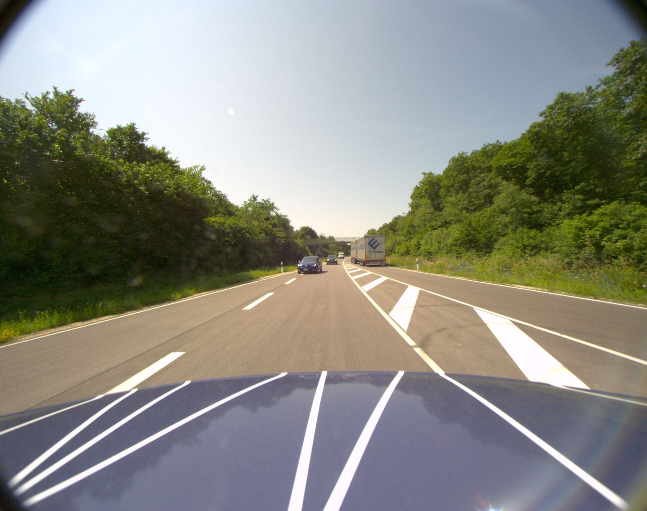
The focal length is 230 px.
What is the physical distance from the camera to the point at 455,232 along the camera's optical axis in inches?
987

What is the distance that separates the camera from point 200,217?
16.0 metres

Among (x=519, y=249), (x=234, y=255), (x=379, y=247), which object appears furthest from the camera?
(x=379, y=247)

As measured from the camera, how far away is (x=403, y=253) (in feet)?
127

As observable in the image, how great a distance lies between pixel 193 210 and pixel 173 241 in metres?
2.46

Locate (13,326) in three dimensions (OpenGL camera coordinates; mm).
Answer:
(-9101, -1992, -6635)

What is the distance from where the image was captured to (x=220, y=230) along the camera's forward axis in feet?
67.2

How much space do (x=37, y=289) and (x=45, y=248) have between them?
5.70ft

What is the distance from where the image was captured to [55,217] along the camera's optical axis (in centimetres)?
953

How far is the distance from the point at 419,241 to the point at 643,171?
20185 millimetres

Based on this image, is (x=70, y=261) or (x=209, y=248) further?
(x=209, y=248)

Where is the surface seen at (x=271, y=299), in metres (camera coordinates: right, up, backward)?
(-2.11, -1.64, -8.97)

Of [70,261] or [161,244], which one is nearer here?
[70,261]

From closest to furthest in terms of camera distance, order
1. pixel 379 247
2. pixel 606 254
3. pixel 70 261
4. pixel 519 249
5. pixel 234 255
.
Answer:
1. pixel 70 261
2. pixel 606 254
3. pixel 519 249
4. pixel 234 255
5. pixel 379 247

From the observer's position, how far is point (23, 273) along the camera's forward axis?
9.19 meters

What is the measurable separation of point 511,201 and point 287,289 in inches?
898

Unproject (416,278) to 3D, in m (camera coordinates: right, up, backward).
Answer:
(5.95, -1.35, -14.78)

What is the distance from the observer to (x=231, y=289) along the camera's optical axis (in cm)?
1276

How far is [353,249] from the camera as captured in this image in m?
40.7

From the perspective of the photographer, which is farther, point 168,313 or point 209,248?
point 209,248

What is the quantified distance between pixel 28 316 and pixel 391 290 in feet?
43.1

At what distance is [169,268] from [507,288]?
19.9m

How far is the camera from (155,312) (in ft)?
25.7
